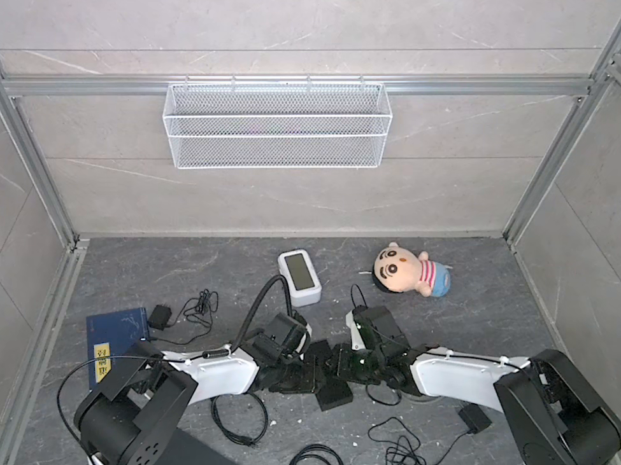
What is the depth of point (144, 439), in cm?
49.2
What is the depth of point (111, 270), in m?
1.163
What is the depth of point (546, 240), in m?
1.149
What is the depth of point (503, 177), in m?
1.129
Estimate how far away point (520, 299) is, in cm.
111.6
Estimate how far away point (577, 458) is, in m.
0.475
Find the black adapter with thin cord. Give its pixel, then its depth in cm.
(200, 310), 107.3 cm
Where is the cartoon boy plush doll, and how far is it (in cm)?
(395, 269), 105.7 cm
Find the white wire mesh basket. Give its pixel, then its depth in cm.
(201, 131), 90.4 cm
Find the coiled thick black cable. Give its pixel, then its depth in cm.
(316, 450), 87.2 cm
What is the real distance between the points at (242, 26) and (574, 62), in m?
0.661
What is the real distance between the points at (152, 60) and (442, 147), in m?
0.666
